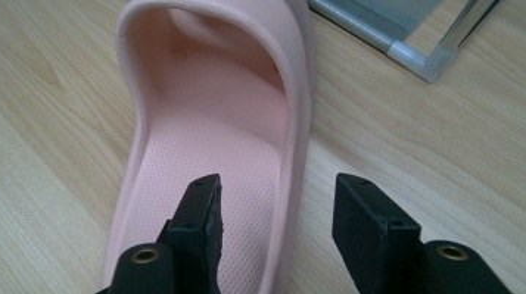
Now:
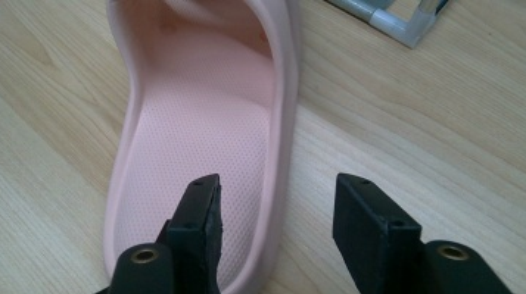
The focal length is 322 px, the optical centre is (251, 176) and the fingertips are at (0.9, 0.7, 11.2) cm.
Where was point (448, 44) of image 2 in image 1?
[468, 80]
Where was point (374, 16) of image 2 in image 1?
[393, 48]
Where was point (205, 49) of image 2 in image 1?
[215, 77]
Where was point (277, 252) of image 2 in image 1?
out of view
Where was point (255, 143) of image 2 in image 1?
[263, 182]
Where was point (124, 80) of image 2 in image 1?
[133, 107]
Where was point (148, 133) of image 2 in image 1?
[154, 167]
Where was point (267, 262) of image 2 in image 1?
out of view
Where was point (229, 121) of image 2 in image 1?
[237, 158]
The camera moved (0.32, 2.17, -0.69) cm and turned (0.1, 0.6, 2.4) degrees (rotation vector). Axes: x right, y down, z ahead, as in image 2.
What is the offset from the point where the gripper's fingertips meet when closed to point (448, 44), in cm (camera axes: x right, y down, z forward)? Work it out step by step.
Match in image 1: (468, 80)
Lens distortion: small
Without the rotation = (468, 80) rotated by (-0.1, -0.6, -2.4) degrees = (459, 72)
Parallax in y = 72 − 44 = 28 px
Pixels from centre = 72 − 176 = -104 px
Depth = (focal length × move down − pixels from centre × move ahead) ÷ parallax = (322 × 2.17 − (-104) × (-0.69)) ÷ 28 = (698.74 − 71.76) ÷ 28 = 626.98 ÷ 28 = 22.4 cm
Right of the camera ≈ 13.9 cm
Down from the camera ≈ -9.3 cm
From the fingertips = (right, down, depth) − fingertips = (13.9, -9.3, 22.4) − (0.9, 0.7, 11.2) = (13.0, -10.0, 11.2) cm
Between the fingers? no
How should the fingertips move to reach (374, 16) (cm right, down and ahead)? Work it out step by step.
Match in image 1: (393, 48)
Lens distortion: small
Without the rotation = (393, 48) rotated by (-0.1, -0.6, -2.4) degrees = (383, 43)
Parallax in y = 43 − 16 = 27 px
Pixels from centre = 43 − 176 = -133 px
Depth = (focal length × move down − pixels from centre × move ahead) ÷ parallax = (322 × 2.17 − (-133) × (-0.69)) ÷ 27 = (698.74 − 91.77) ÷ 27 = 606.97 ÷ 27 = 22.5 cm
Right of the camera ≈ 8.7 cm
Down from the camera ≈ -11.3 cm
From the fingertips = (right, down, depth) − fingertips = (8.7, -11.3, 22.5) − (0.9, 0.7, 11.2) = (7.8, -12.0, 11.3) cm
Between the fingers? no
